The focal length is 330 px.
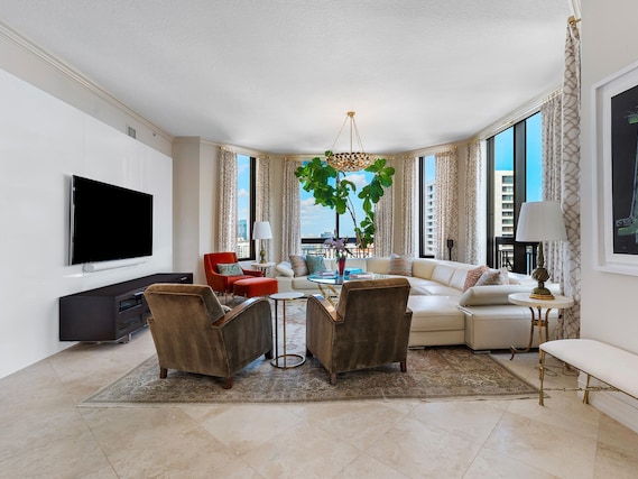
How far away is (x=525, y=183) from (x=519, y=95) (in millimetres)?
1190

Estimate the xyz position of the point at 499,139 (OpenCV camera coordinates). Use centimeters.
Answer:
(295, -163, 531)

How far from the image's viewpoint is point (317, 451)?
1782mm

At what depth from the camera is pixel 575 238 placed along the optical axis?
2.75 meters

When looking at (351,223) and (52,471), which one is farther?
(351,223)

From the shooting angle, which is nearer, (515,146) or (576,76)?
(576,76)

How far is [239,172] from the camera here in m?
7.01

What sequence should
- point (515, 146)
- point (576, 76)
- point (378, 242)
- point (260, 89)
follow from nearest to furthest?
point (576, 76), point (260, 89), point (515, 146), point (378, 242)

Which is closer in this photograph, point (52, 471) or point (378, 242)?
point (52, 471)

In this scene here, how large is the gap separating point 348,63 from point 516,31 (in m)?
1.53

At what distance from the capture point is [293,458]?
174 cm

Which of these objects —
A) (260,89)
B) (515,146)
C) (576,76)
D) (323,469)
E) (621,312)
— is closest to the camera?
(323,469)

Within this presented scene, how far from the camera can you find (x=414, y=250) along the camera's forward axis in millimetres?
6905

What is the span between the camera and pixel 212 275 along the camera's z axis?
577 cm

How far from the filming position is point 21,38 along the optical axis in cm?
313

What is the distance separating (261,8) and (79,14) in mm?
1493

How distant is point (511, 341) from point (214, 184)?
216 inches

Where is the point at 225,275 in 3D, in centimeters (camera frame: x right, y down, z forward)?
(-158, 61, 573)

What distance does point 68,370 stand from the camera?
9.70 feet

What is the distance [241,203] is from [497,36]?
5364 millimetres

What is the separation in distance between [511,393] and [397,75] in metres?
3.24

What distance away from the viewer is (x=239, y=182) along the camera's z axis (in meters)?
7.00

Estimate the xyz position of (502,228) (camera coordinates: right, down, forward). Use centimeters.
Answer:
(301, -18, 530)
